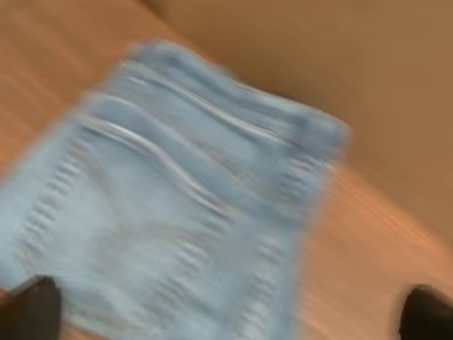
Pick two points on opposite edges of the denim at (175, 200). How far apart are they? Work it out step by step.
True size: about 23.1 cm
Edges: (104, 336), (238, 82)
Size in pixels = sqrt((238 - 104)^2 + (336 - 82)^2) = 287 px
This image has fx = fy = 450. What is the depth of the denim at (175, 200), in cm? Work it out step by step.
Distance from the camera = focal length * true size / size in pixels = 450 * 23.1 / 287 = 36.2 cm
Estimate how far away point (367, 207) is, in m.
0.460
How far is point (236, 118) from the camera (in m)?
0.395
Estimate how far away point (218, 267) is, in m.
0.336
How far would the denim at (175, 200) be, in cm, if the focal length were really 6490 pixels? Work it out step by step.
Distance from the camera = focal length * true size / size in pixels = 6490 * 23.1 / 287 = 522.4 cm
